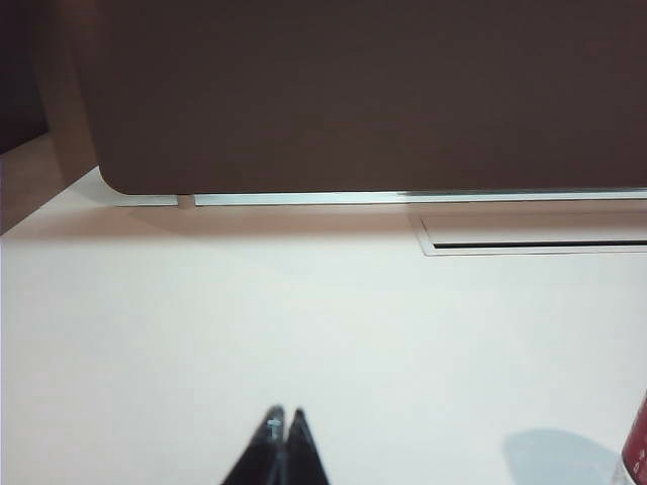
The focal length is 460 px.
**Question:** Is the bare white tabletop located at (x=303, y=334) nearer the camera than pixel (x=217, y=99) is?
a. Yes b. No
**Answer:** a. Yes

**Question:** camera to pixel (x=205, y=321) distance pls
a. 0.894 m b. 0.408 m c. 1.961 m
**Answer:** b. 0.408 m

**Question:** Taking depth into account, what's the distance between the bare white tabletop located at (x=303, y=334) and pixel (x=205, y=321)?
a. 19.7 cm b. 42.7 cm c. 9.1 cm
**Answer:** c. 9.1 cm

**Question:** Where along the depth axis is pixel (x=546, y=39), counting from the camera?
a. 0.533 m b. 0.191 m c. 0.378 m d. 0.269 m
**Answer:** a. 0.533 m

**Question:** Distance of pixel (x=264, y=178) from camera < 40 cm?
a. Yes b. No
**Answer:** b. No

